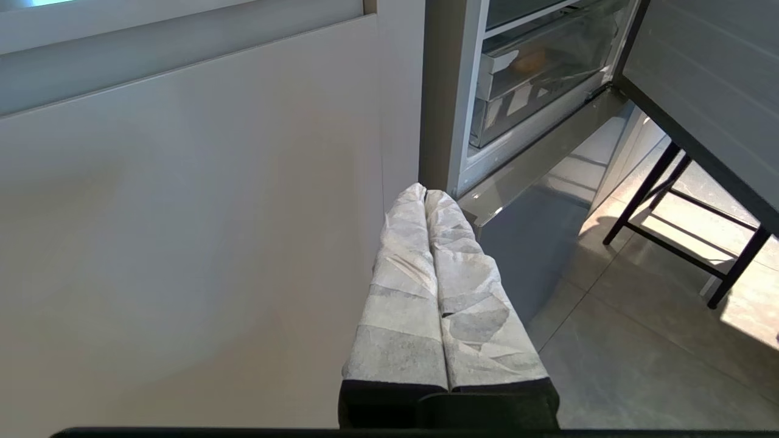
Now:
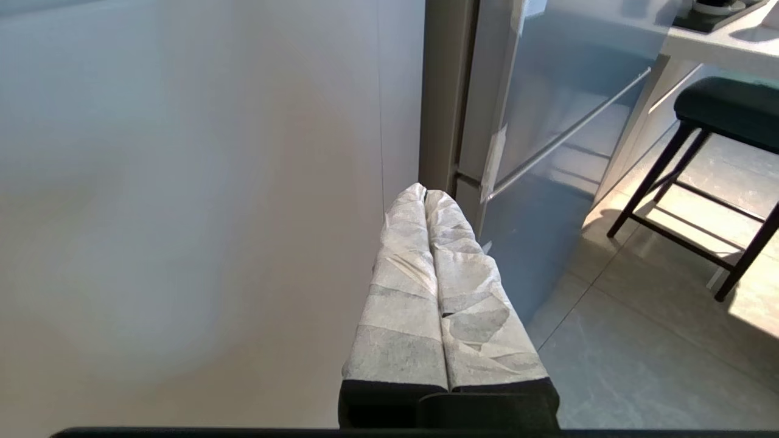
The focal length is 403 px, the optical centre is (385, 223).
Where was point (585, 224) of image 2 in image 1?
[582, 231]
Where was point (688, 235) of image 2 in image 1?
[682, 242]
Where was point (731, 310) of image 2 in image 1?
[723, 317]
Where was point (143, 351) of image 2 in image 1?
[166, 375]
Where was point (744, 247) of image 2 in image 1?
[736, 254]
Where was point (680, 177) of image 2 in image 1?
[675, 185]
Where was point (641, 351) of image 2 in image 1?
[635, 357]
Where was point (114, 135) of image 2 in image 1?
[147, 192]
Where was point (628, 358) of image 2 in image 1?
[623, 365]
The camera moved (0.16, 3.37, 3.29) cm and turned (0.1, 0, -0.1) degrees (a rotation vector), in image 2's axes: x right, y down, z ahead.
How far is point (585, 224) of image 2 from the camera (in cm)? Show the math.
In image 1: (582, 231)
Lens distortion: small
Corrected for the turn = (582, 231) rotated by (-0.1, 0, 0.1) degrees = (582, 232)
Disparity in y = 232 - 224 = 8 px, too small to triangulate
Estimated depth ≈ 158.8 cm
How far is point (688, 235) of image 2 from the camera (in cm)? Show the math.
In image 1: (682, 242)
Lens distortion: small
Corrected for the turn = (682, 242) rotated by (-0.1, 0, 0.1) degrees = (682, 243)
Disparity in y = 243 - 235 = 8 px, too small to triangulate
Estimated depth ≈ 155.1 cm
